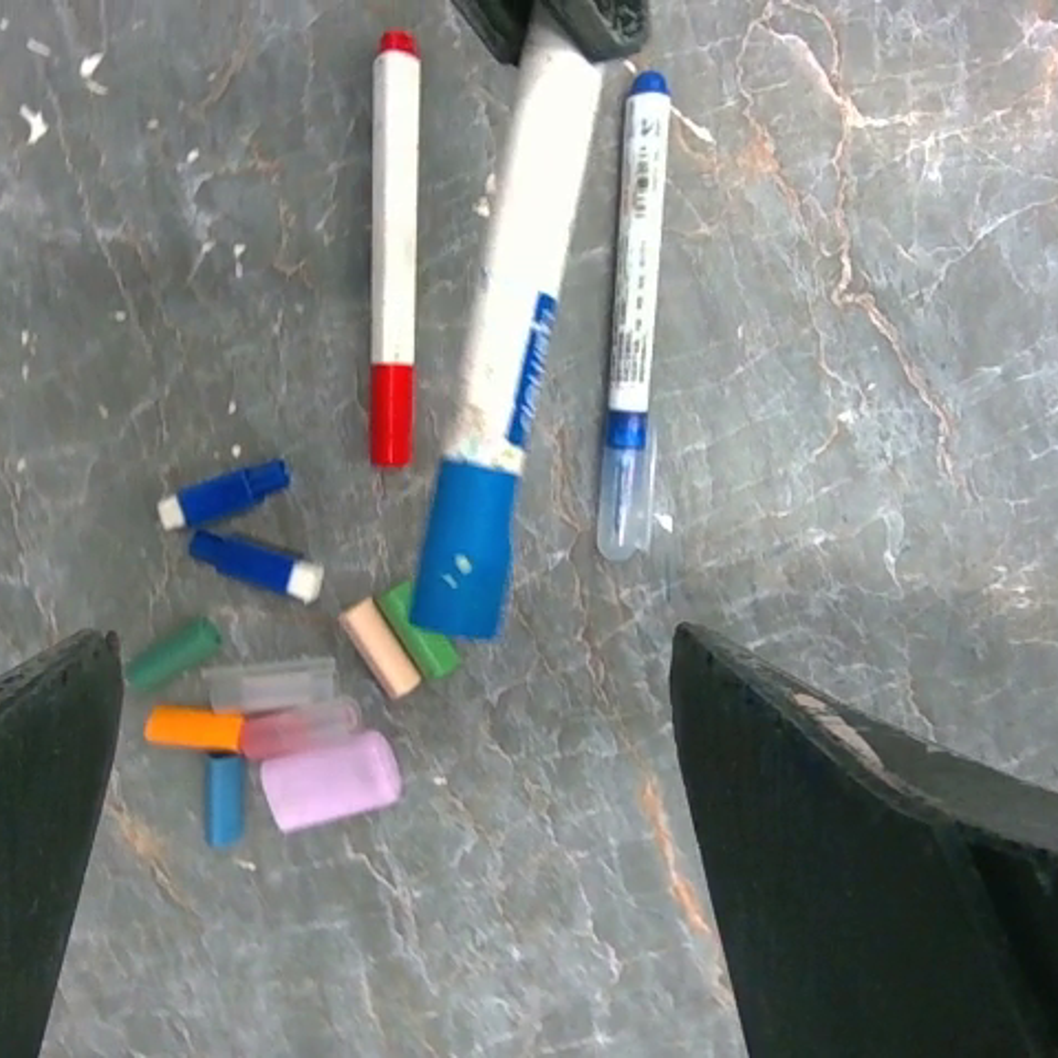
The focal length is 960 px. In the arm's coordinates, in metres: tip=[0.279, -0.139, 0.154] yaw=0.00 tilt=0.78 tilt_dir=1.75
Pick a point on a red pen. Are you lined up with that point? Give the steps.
Red pen: at (395, 243)
Where the gripper would land if lowered straight down: (412, 624)
Error right in the picture ≈ -0.023 m
Error up in the picture ≈ 0.087 m
Picture right, in the arm's axes = (cos(yaw), sin(yaw)) = (cos(0.00), sin(0.00)) = (1.000, 0.000)
Picture up, in the arm's axes = (-sin(yaw), cos(yaw)) = (0.000, 1.000)
Move = error right · picture right + error up · picture up = -0.023 · (1.000, 0.000) + 0.087 · (0.000, 1.000) = (-0.023, 0.087) m
Target = tip + move = (0.279, -0.139) + (-0.023, 0.087) = (0.256, -0.052) m
Length of the move = √((-0.023)² + 0.087²) = 0.090 m
Lined up (within 0.02 m)? 0.090 ≥ 0.02, so no
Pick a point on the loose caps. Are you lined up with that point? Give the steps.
Loose caps: at (283, 693)
Where the gripper would land if lowered straight down: (412, 624)
Error right in the picture ≈ -0.060 m
Error up in the picture ≈ -0.047 m
Picture right, in the arm's axes = (cos(yaw), sin(yaw)) = (cos(0.00), sin(0.00)) = (1.000, 0.000)
Picture up, in the arm's axes = (-sin(yaw), cos(yaw)) = (0.000, 1.000)
Move = error right · picture right + error up · picture up = -0.060 · (1.000, 0.000) + (-0.047) · (0.000, 1.000) = (-0.060, -0.047) m
Target = tip + move = (0.279, -0.139) + (-0.060, -0.047) = (0.219, -0.186) m
Length of the move = √((-0.060)² + (-0.047)²) = 0.076 m
Lined up (within 0.02 m)? 0.076 ≥ 0.02, so no
